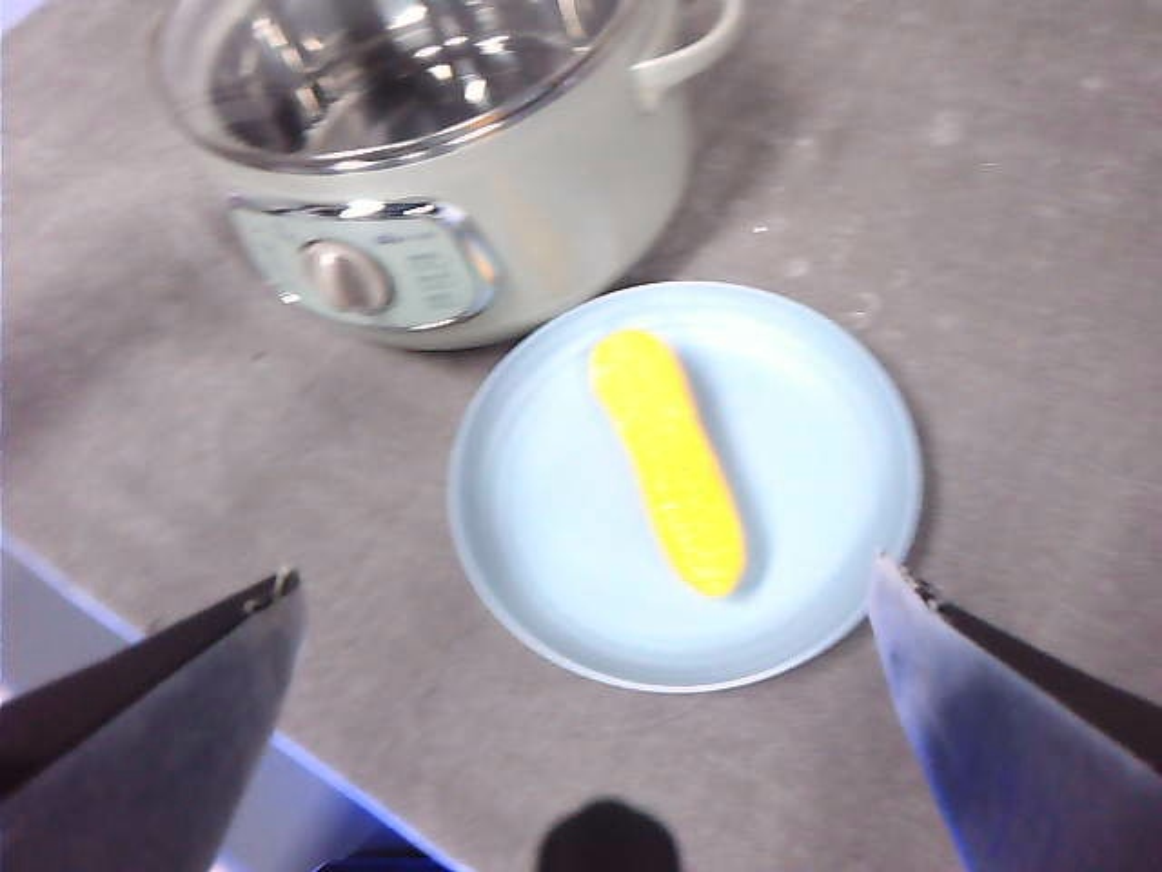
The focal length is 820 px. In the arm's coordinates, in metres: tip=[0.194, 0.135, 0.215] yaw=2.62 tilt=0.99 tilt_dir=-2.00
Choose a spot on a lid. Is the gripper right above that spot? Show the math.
Lid: at (309, 86)
Spot straight below the gripper: (670, 823)
Offset right in the image ≈ -0.176 m
Offset up in the image ≈ 0.362 m
Image right, in the arm's axes = (cos(yaw), sin(yaw)) = (cos(2.62), sin(2.62)) = (-0.867, 0.498)
Image up, in the arm's axes = (-sin(yaw), cos(yaw)) = (-0.498, -0.867)
Move = offset right · image right + offset up · image up = -0.176 · (-0.867, 0.498) + 0.362 · (-0.498, -0.867) = (-0.028, -0.402) m
Goal = tip + move = (0.194, 0.135) + (-0.028, -0.402) = (0.166, -0.267) m
Length of the move = √((-0.028)² + (-0.402)²) = 0.403 m
Lined up (within 0.02 m)? 0.403 ≥ 0.02, so no
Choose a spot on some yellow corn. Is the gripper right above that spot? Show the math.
Yellow corn: at (640, 382)
Spot straight below the gripper: (670, 823)
Offset right in the image ≈ -0.002 m
Offset up in the image ≈ 0.170 m
Image right, in the arm's axes = (cos(yaw), sin(yaw)) = (cos(2.62), sin(2.62)) = (-0.867, 0.498)
Image up, in the arm's axes = (-sin(yaw), cos(yaw)) = (-0.498, -0.867)
Move = offset right · image right + offset up · image up = -0.002 · (-0.867, 0.498) + 0.170 · (-0.498, -0.867) = (-0.083, -0.148) m
Goal = tip + move = (0.194, 0.135) + (-0.083, -0.148) = (0.111, -0.013) m
Length of the move = √((-0.083)² + (-0.148)²) = 0.170 m
Lined up (within 0.02 m)? 0.170 ≥ 0.02, so no
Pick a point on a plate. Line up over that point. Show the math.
Plate: at (808, 422)
Spot straight below the gripper: (670, 823)
Offset right in the image ≈ 0.072 m
Offset up in the image ≈ 0.164 m
Image right, in the arm's axes = (cos(yaw), sin(yaw)) = (cos(2.62), sin(2.62)) = (-0.867, 0.498)
Image up, in the arm's axes = (-sin(yaw), cos(yaw)) = (-0.498, -0.867)
Move = offset right · image right + offset up · image up = 0.072 · (-0.867, 0.498) + 0.164 · (-0.498, -0.867) = (-0.144, -0.106) m
Goal = tip + move = (0.194, 0.135) + (-0.144, -0.106) = (0.050, 0.029) m
Length of the move = √((-0.144)² + (-0.106)²) = 0.179 m
Lined up before moving (within 0.02 m)? 0.179 ≥ 0.02, so no
